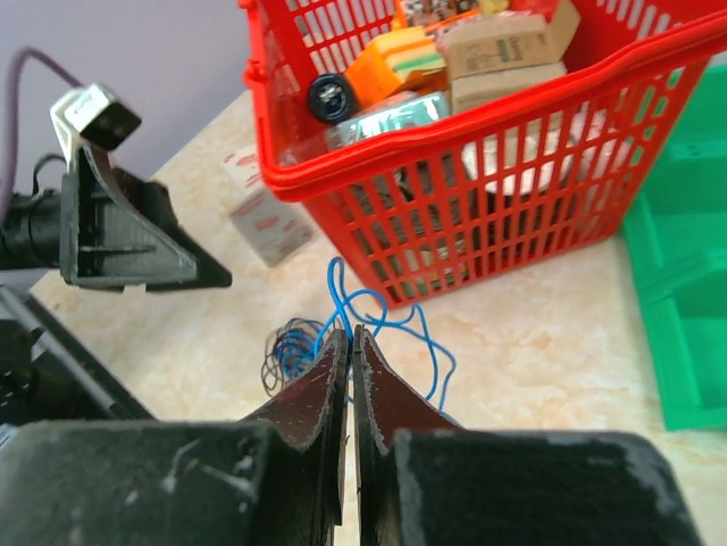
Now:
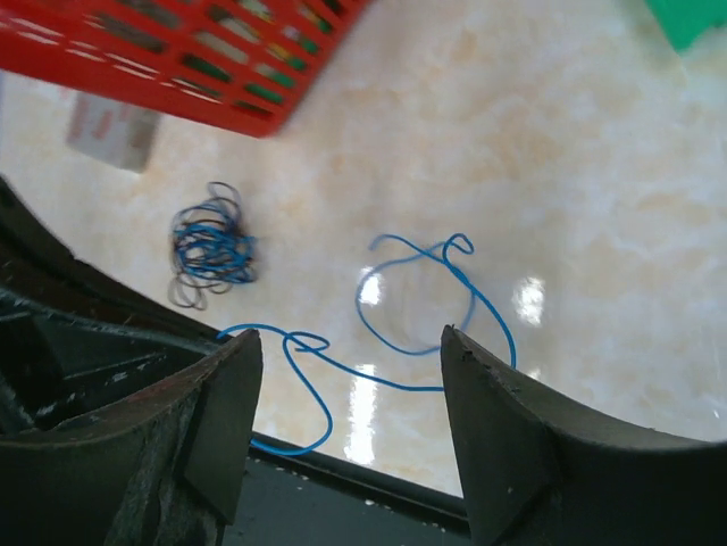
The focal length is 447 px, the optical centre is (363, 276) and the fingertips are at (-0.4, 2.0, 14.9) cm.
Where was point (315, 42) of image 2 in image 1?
[454, 279]
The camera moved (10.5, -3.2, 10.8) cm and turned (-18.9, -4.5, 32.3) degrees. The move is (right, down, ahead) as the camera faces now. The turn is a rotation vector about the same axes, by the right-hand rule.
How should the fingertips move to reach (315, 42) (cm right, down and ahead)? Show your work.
In image 1: (454, 279)
Lens distortion: small
Without the rotation = (454, 279) rotated by (18.9, 4.5, -32.3) degrees = (441, 67)
Parallax in x = 441 - 315 = 126 px
Pixels from centre = 441 - 363 = 78 px
Depth = (focal length * move right - pixels from centre * move ahead) / parallax = (447 * 10.5 - 78 * 10.8) / 126 = (4693.5 - 842.4) / 126 = 3851.1 / 126 = 30.6 cm
Right of the camera: about -3.3 cm
Down from the camera: about -16.2 cm
Offset = (right, down, depth) - fingertips = (-3.3, -16.2, 30.6) - (-0.4, 2.0, 14.9) = (-2.9, -18.2, 15.7) cm
Would closing now pinch that exact spot? no
